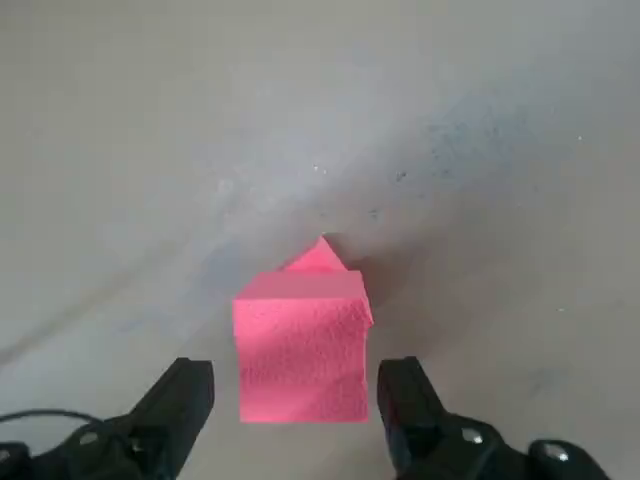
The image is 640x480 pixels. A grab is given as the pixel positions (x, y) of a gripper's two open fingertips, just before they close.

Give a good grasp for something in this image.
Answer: [[227, 336], [383, 337]]

